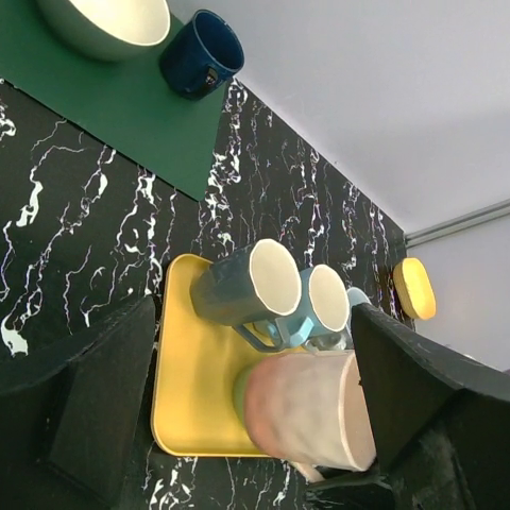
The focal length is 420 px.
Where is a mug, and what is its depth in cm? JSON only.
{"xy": [203, 57], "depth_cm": 52.2}
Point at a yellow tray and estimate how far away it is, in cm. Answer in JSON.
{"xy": [203, 355], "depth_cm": 47.7}
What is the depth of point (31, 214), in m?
0.38
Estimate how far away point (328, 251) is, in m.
0.76
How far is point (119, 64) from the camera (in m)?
0.52
